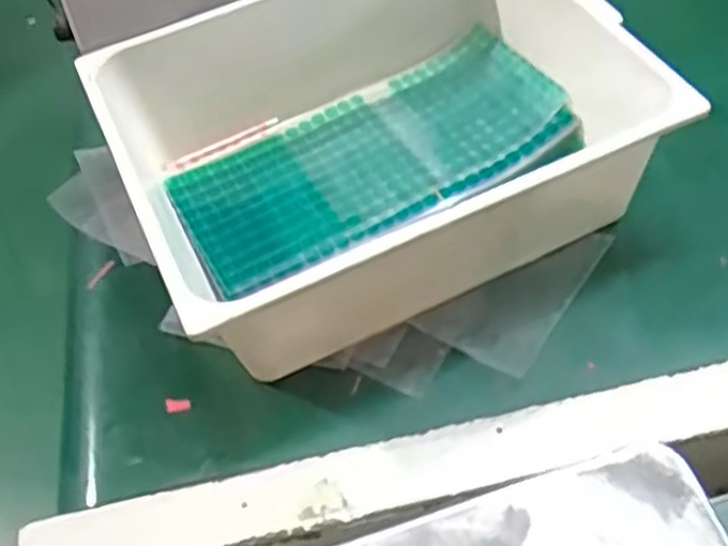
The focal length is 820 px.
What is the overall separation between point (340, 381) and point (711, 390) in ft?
0.790

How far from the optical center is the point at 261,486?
0.516 metres

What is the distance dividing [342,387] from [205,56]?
306mm

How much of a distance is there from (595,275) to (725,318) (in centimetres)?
9.0

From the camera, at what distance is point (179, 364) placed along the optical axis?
0.578m

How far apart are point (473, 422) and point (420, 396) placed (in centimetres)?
4.1

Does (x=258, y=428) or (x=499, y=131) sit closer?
(x=258, y=428)

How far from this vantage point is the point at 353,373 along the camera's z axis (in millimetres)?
562

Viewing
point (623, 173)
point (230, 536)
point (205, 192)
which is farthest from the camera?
point (205, 192)

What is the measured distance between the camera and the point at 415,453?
518 millimetres

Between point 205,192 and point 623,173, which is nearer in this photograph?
point 623,173

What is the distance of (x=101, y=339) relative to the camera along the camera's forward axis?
23.77 inches

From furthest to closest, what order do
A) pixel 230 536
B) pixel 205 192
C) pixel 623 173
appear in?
pixel 205 192, pixel 623 173, pixel 230 536

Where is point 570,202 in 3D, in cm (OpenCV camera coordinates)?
(13.8, -4.7, 54.4)

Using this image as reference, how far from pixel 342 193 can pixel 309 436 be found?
20.2cm

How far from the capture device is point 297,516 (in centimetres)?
49.6

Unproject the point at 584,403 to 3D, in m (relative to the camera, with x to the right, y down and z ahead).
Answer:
(0.142, 0.084, 0.526)

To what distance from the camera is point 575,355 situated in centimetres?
55.0

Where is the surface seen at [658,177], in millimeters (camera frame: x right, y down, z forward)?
(223, -73, 614)

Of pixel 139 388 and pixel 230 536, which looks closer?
pixel 230 536

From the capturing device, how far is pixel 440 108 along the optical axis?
0.686 meters

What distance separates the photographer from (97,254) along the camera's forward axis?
658 millimetres

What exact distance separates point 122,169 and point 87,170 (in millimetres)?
91
